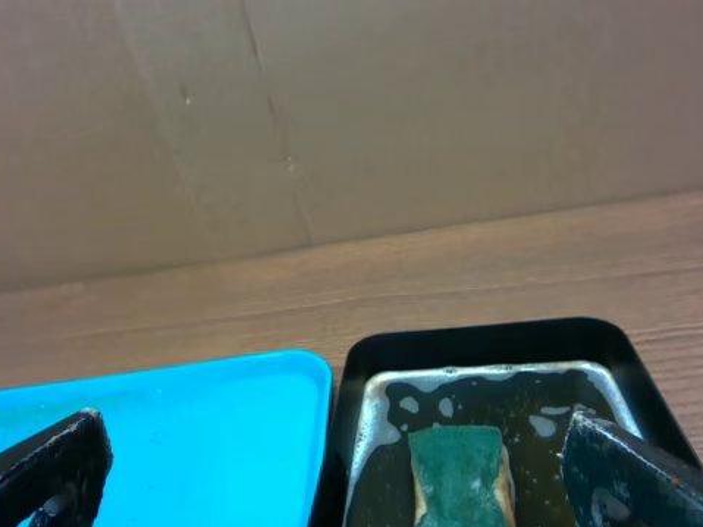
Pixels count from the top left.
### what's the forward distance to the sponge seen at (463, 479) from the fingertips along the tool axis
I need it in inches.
Around 4.3in

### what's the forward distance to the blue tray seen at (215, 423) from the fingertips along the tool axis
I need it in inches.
Around 8.5in

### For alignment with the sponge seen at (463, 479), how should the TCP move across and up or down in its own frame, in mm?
68mm to the right, then 138mm down

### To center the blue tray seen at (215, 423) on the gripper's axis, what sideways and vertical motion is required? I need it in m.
0.095m to the left, then 0.201m down

